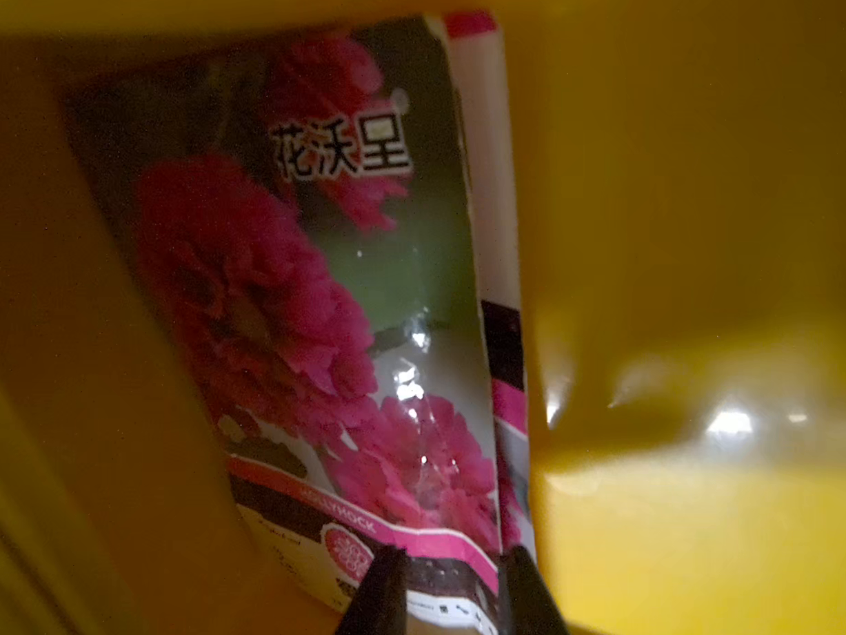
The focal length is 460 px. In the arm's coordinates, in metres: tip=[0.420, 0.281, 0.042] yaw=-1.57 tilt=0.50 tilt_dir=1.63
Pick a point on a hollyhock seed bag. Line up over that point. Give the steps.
Hollyhock seed bag: at (311, 290)
Spot straight below the gripper: (477, 497)
Gap right in the picture ≈ -0.040 m
Gap up in the picture ≈ 0.044 m
Picture right, in the arm's axes = (cos(yaw), sin(yaw)) = (cos(-1.57), sin(-1.57)) = (0.001, -1.000)
Picture up, in the arm's axes = (-sin(yaw), cos(yaw)) = (1.000, 0.001)
Move = gap right × picture right + gap up × picture up = -0.040 × (0.001, -1.000) + 0.044 × (1.000, 0.001) = (0.044, 0.040) m
Goal = tip + move = (0.420, 0.281) + (0.044, 0.040) = (0.464, 0.321) m
Length of the move = √(0.044² + 0.040²) = 0.059 m
Already lined up (within 0.02 m)? 0.059 ≥ 0.02, so no
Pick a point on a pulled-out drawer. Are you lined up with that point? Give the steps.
Pulled-out drawer: at (769, 533)
Spot straight below the gripper: (477, 497)
Gap right in the picture ≈ 0.057 m
Gap up in the picture ≈ 0.008 m (measured in the arm's xy plane; from this camera angle, the point appears below the landing spot)
Picture right, in the arm's axes = (cos(yaw), sin(yaw)) = (cos(-1.57), sin(-1.57)) = (0.001, -1.000)
Picture up, in the arm's axes = (-sin(yaw), cos(yaw)) = (1.000, 0.001)
Move = gap right × picture right + gap up × picture up = 0.057 × (0.001, -1.000) + 0.008 × (1.000, 0.001) = (0.008, -0.057) m
Goal = tip + move = (0.420, 0.281) + (0.008, -0.057) = (0.428, 0.224) m
Length of the move = √(0.008² + (-0.057)²) = 0.058 m
Lined up (within 0.02 m)? 0.058 ≥ 0.02, so no
